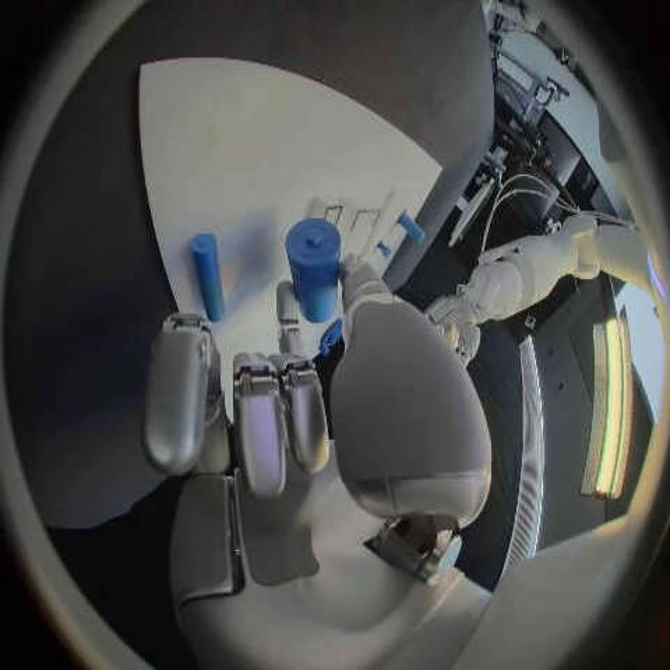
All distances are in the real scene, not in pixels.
Any idea how far point [448, 194] is from point [221, 233]? 21 inches
Depth reading at point [221, 233]? 4 inches
how far is point [218, 184] from point [482, 291] in real life 17 inches
